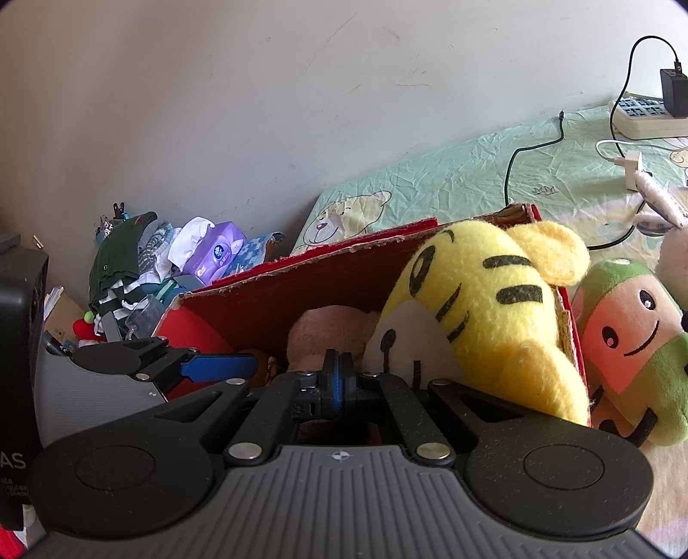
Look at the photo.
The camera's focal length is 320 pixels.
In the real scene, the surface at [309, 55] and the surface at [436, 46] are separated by 211mm, point to point.
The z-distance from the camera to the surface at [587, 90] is 363mm.
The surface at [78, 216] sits 784mm from the camera.
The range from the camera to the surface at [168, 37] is 411mm.
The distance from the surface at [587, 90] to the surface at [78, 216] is 1408mm.
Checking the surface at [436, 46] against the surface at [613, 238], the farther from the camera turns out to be the surface at [436, 46].
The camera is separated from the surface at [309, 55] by 437mm.
